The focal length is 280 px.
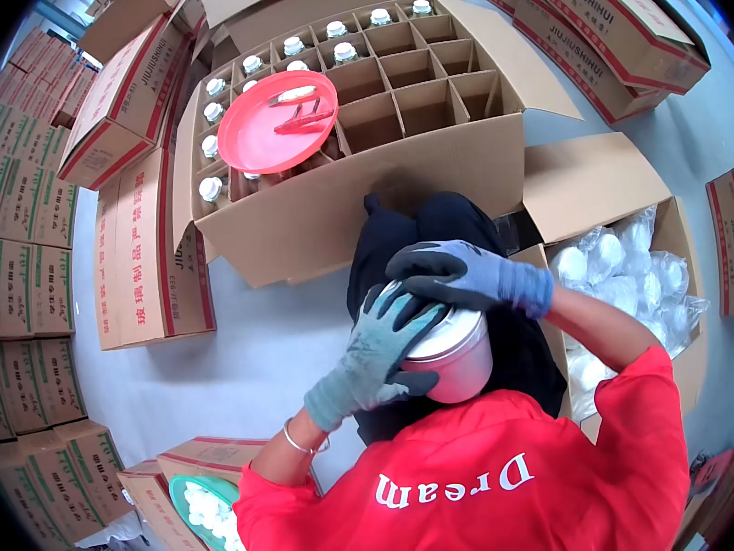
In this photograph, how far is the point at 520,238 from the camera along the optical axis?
61.9cm

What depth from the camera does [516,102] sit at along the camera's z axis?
0.40 metres

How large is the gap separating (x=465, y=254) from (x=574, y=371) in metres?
0.49

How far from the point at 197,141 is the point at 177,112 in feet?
2.03

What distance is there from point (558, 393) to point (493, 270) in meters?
0.32

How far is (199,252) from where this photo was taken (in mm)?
918

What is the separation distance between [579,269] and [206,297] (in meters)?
1.14

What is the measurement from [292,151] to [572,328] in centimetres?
49.2

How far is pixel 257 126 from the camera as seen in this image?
463 millimetres

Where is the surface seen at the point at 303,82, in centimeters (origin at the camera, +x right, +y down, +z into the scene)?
(-12.5, -37.3, 44.1)

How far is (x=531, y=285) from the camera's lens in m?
0.25

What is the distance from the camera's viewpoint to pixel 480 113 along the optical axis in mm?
555

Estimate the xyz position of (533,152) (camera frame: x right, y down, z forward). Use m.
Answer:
(0.395, -0.294, 0.537)

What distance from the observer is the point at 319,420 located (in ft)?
0.87

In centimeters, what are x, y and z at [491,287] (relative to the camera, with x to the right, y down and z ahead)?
(12.3, 1.2, 26.0)

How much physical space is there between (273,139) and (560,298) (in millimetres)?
506

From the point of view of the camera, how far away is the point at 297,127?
0.44 meters

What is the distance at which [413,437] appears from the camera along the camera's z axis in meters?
0.37
